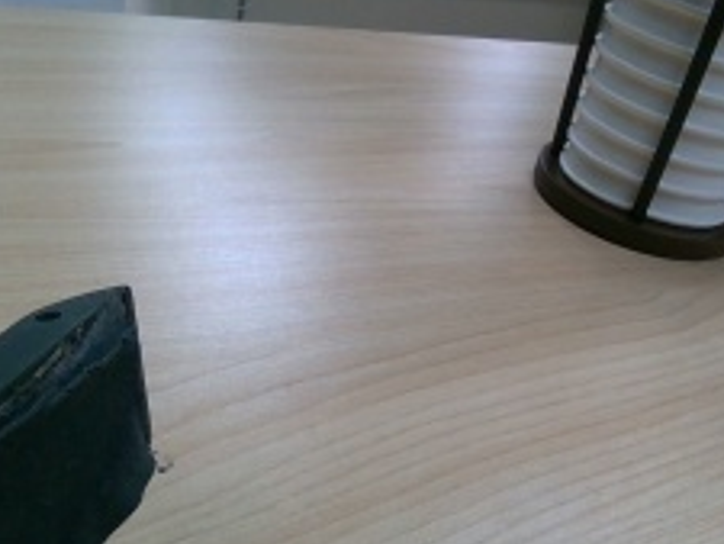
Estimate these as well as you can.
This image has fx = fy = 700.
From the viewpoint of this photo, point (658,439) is 0.20 meters away.
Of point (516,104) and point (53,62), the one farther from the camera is point (516,104).
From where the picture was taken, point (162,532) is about 0.16 meters away.
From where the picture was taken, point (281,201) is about 0.29 meters away.
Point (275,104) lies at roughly 0.37 meters from the camera.
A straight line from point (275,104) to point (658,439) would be 0.26 meters long.
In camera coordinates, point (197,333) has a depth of 0.22 meters.
